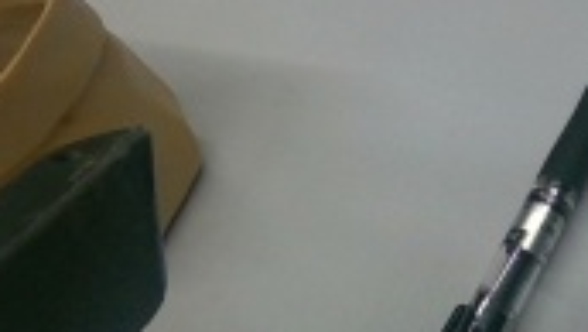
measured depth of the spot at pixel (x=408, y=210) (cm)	20
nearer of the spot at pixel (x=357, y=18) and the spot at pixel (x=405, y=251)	spot at pixel (x=405, y=251)
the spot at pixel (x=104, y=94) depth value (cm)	19
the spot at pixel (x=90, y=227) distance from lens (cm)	8
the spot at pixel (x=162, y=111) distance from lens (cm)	21
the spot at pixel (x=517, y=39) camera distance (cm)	22
